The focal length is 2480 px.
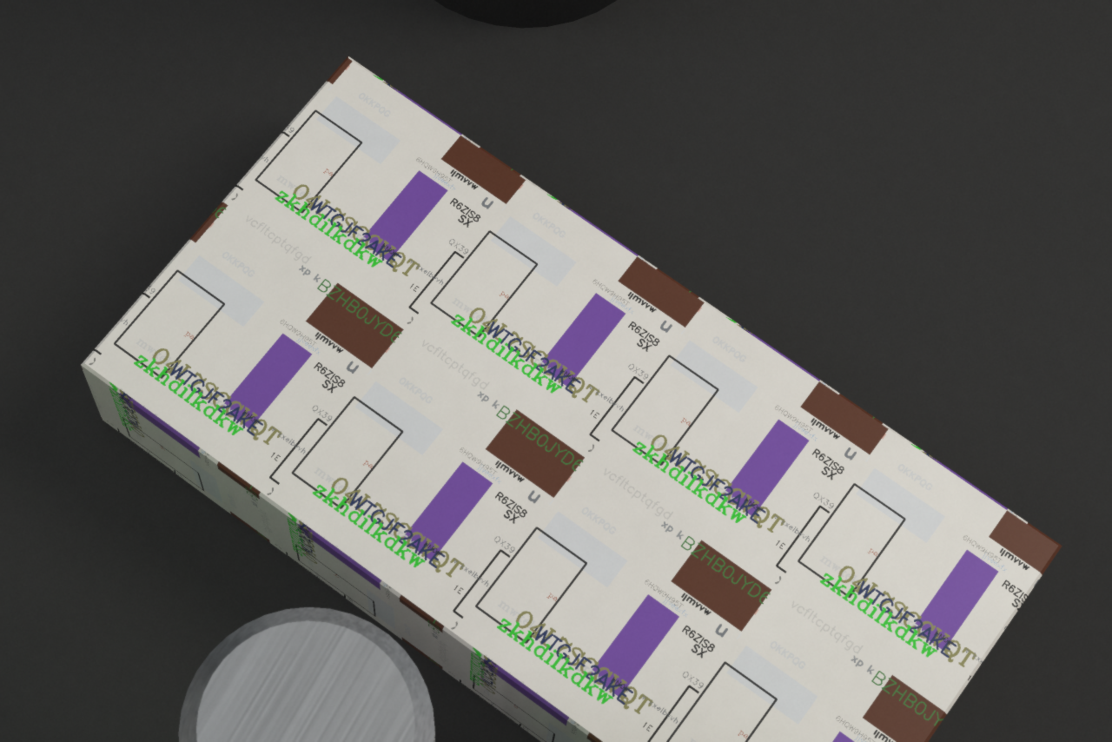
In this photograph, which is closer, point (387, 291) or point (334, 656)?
point (334, 656)

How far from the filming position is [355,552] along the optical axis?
2.024 ft

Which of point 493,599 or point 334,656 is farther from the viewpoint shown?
point 493,599

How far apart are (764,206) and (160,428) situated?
186 millimetres

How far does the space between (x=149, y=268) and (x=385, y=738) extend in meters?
0.220

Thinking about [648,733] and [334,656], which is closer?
[334,656]

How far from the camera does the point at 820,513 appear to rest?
0.626 meters

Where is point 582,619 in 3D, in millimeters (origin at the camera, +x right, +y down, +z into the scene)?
(7, 61, 614)

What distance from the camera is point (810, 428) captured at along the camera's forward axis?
2.078ft

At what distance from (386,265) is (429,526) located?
0.072 meters

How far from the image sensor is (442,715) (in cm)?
64.9

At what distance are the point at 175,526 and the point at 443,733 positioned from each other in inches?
3.60

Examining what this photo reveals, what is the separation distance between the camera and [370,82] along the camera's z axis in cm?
66.2

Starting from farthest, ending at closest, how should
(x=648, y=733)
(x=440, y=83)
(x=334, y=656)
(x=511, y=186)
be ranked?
(x=440, y=83) > (x=511, y=186) > (x=648, y=733) > (x=334, y=656)

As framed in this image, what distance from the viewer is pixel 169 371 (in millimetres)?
631

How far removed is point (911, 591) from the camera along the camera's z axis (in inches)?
24.39

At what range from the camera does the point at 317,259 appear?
0.644 meters

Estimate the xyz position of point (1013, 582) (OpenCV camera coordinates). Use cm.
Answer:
(11.5, 5.3, 62.2)

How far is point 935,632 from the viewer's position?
61.6cm

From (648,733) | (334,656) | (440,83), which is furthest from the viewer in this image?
(440,83)

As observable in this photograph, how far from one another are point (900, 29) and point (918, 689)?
212mm

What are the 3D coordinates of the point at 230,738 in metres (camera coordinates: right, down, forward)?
(-0.067, 0.076, 0.509)

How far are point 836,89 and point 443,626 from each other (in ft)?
0.687
